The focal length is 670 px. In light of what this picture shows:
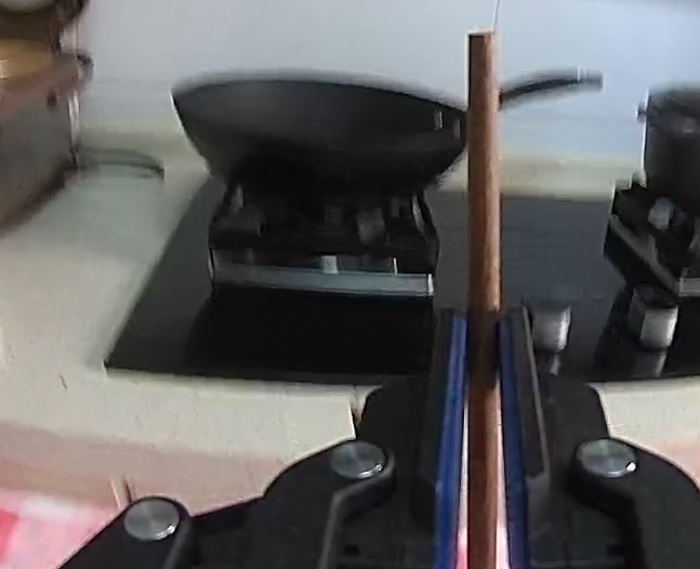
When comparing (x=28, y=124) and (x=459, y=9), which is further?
(x=459, y=9)

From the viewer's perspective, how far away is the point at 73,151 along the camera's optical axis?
30.81 inches

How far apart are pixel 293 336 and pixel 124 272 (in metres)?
0.196

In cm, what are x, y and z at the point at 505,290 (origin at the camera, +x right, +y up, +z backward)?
(15.1, -0.7, -64.3)

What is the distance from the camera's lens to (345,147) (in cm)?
53.6

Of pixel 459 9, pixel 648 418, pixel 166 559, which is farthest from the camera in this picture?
pixel 459 9

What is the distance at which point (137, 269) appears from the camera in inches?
24.96

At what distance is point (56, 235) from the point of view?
0.681 metres

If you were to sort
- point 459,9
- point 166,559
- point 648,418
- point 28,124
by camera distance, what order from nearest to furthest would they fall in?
point 166,559, point 648,418, point 28,124, point 459,9

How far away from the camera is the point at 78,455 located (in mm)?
432

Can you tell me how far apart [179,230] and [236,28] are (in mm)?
341

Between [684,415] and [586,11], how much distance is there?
64.8 centimetres

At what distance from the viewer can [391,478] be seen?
8.4cm

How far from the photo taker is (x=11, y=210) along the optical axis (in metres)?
0.670

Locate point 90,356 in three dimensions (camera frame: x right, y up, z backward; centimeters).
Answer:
(-20.7, -6.2, -50.3)

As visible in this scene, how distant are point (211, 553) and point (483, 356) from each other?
0.201 ft

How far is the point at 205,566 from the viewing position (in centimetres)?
7.7

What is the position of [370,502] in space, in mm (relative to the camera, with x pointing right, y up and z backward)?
(2, -28, -83)

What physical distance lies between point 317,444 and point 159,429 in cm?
10.7

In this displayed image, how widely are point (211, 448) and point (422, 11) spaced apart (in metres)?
0.680

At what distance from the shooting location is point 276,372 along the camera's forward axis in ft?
1.651

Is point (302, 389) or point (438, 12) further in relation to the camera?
point (438, 12)

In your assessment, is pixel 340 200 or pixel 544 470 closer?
pixel 544 470
